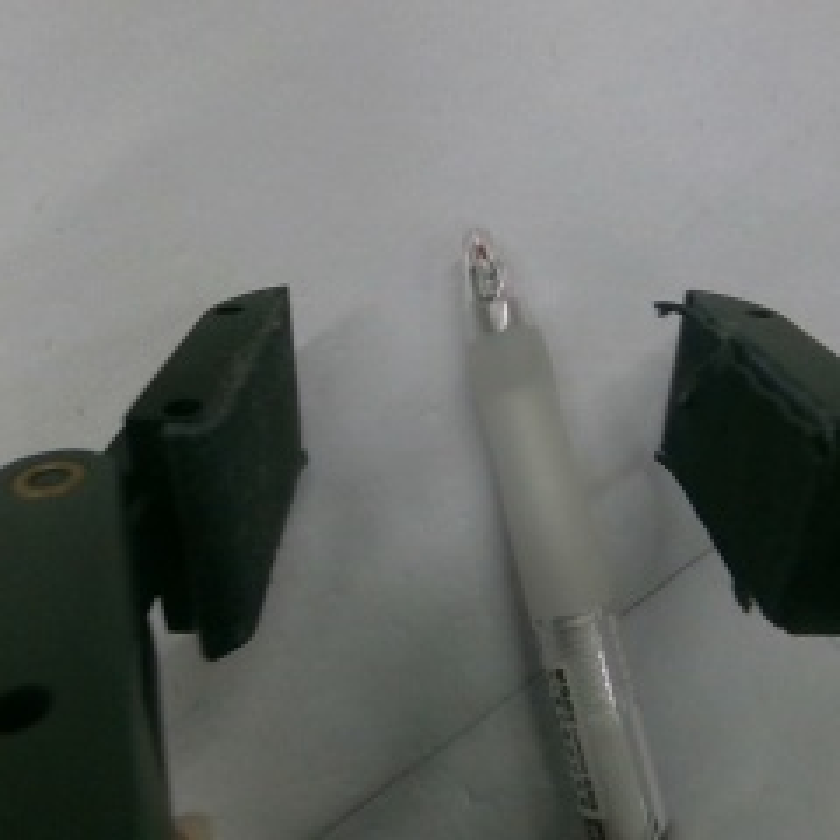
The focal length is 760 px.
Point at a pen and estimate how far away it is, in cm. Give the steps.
Position in the image: (551, 523)
Endpoints: (512, 548), (593, 527)
Span in pixels = √((593 − 512)² + (548 − 527)²) = 84 px
Physical span ≈ 1.1 cm
Depth = focal length × physical span / span in pixels = 760 × 1.1 / 84 = 10.0 cm
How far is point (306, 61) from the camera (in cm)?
11.6
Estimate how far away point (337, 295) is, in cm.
11.2
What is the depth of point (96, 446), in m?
0.109
